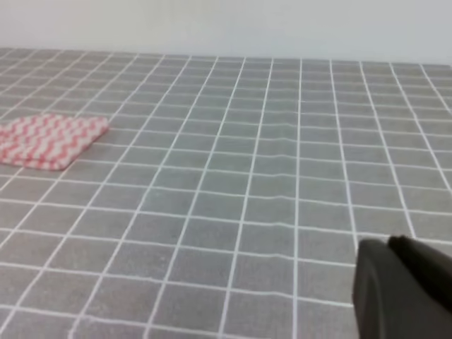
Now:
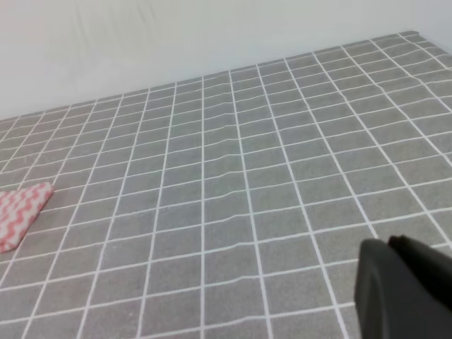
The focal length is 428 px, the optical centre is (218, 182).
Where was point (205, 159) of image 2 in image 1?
[260, 137]
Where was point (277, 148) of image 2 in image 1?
[335, 145]
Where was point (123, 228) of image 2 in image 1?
[168, 179]
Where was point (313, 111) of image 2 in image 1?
[379, 119]
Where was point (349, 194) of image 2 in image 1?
[401, 207]
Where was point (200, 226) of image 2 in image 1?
[243, 197]
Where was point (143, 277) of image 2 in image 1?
[180, 229]
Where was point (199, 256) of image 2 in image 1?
[237, 224]
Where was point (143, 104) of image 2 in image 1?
[208, 70]
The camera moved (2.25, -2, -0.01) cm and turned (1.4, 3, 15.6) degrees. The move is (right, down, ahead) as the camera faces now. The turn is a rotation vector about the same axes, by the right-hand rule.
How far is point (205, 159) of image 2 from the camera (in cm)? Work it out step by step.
In image 1: (260, 137)
Lens distortion: small
Corrected for the turn = (260, 137) rotated by (-1.4, -3, -15.6) degrees = (226, 141)
Disparity in x = 226 - 205 = 21 px
Pixels from centre = 226 - 218 = 8 px
Depth = (focal length × move right - pixels from centre × move ahead) / disparity = (428 × 2.25 - 8 × (-0.01)) / 21 = (963 - (-0.08)) / 21 = 963.08 / 21 = 45.9 cm
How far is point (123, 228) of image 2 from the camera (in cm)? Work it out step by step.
In image 1: (168, 179)
Lens distortion: small
Corrected for the turn = (168, 179) rotated by (-1.4, -3, -15.6) degrees = (148, 206)
Disparity in x = 148 - 123 = 25 px
Pixels from centre = 148 - 218 = -70 px
Depth = (focal length × move right - pixels from centre × move ahead) / disparity = (428 × 2.25 - (-70) × (-0.01)) / 25 = (963 - 0.7) / 25 = 962.3 / 25 = 38.5 cm
